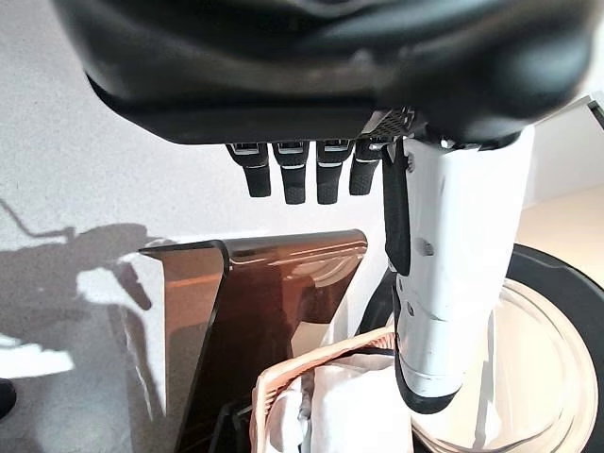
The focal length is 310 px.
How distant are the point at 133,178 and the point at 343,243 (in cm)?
44.2

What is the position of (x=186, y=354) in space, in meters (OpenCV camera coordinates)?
(-0.231, 0.250, 0.574)

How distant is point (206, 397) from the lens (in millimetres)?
431

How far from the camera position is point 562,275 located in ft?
1.393

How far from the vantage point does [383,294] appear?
0.599 m

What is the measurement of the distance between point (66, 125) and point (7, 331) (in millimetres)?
363

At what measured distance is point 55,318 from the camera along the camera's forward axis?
18.41 inches

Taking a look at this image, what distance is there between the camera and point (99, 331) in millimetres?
498

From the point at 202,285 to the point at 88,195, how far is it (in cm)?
26.4

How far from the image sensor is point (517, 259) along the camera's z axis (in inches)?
18.71

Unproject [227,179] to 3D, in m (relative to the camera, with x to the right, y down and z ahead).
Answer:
(-0.205, -0.108, 0.767)

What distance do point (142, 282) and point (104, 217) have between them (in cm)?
13.6

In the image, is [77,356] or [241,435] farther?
[77,356]

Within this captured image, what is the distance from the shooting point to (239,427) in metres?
0.336

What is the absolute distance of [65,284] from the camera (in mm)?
486

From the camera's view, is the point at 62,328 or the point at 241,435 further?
the point at 62,328

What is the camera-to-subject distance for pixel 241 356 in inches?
17.58

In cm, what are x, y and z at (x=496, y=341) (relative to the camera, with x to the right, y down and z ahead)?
(29.0, 18.3, 46.3)

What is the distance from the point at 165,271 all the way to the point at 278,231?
12.52 inches

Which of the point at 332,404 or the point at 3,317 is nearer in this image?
the point at 332,404

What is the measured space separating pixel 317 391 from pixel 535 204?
102.6 cm
